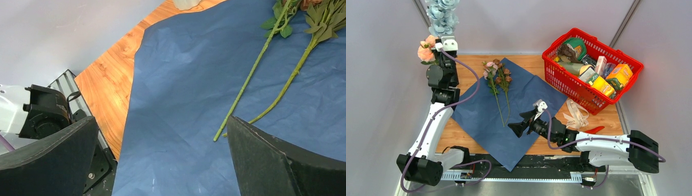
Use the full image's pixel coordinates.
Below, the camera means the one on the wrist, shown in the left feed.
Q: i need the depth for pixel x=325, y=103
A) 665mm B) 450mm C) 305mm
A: C)
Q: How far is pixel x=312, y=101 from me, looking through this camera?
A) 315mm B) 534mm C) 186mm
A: A)
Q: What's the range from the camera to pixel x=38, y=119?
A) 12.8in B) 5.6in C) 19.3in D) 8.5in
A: A)
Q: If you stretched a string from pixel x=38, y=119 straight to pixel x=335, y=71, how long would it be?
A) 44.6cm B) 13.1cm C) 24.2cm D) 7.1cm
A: A)
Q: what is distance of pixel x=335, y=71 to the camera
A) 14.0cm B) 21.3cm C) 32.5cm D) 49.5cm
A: C)
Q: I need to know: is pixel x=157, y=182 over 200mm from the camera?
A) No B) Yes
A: B)
